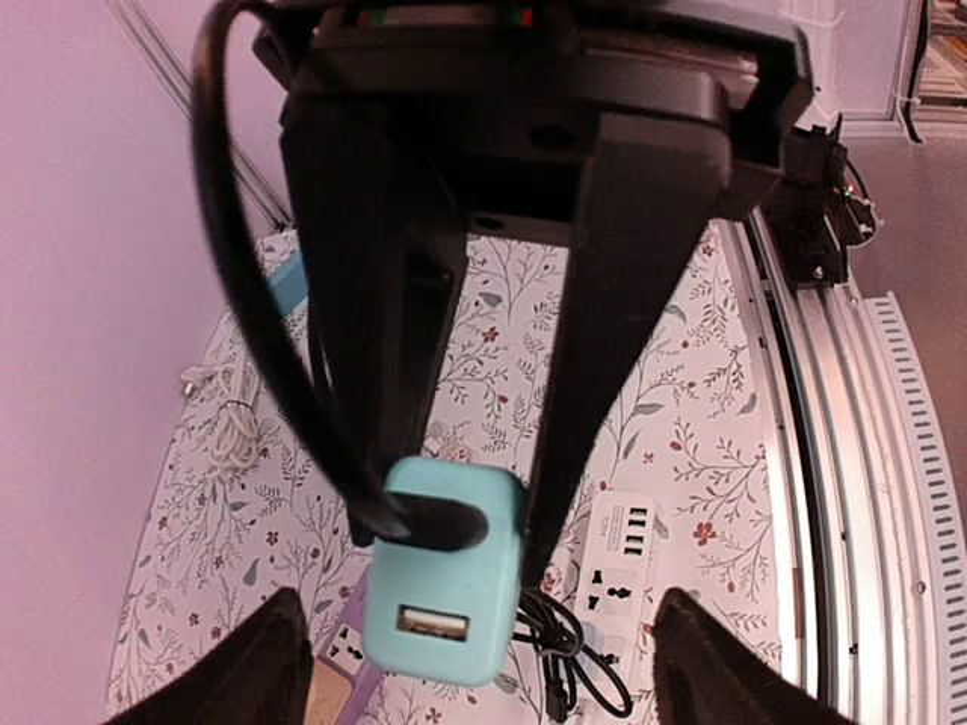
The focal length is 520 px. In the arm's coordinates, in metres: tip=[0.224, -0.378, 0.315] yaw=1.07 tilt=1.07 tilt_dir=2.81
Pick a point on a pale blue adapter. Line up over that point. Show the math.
Pale blue adapter: pixel (441, 610)
Where the gripper would land: (480, 622)
Gap right in the image ≈ -0.001 m
Gap up in the image ≈ 0.000 m
Image right, in the arm's axes = (cos(yaw), sin(yaw)) = (cos(1.07), sin(1.07)) = (0.480, 0.877)
Image up, in the arm's axes = (-sin(yaw), cos(yaw)) = (-0.877, 0.480)
Move = gap right × image right + gap up × image up = -0.001 × (0.480, 0.877) + 0.000 × (-0.877, 0.480) = (0.000, -0.001) m
Target = tip + move = (0.224, -0.378) + (0.000, -0.001) = (0.224, -0.379) m
Distance to move = √(0.000² + (-0.001)²) = 0.001 m
Lined up to begin with (within 0.02 m)? 0.001 < 0.02, so yes
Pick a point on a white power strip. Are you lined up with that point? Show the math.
White power strip: pixel (626, 529)
Where the gripper would land: (480, 622)
Gap right in the image ≈ 0.026 m
Gap up in the image ≈ 0.090 m
Image right, in the arm's axes = (cos(yaw), sin(yaw)) = (cos(1.07), sin(1.07)) = (0.480, 0.877)
Image up, in the arm's axes = (-sin(yaw), cos(yaw)) = (-0.877, 0.480)
Move = gap right × image right + gap up × image up = 0.026 × (0.480, 0.877) + 0.090 × (-0.877, 0.480) = (-0.066, 0.066) m
Target = tip + move = (0.224, -0.378) + (-0.066, 0.066) = (0.158, -0.312) m
Distance to move = √((-0.066)² + 0.066²) = 0.093 m
Lined up (within 0.02 m)? 0.093 ≥ 0.02, so no
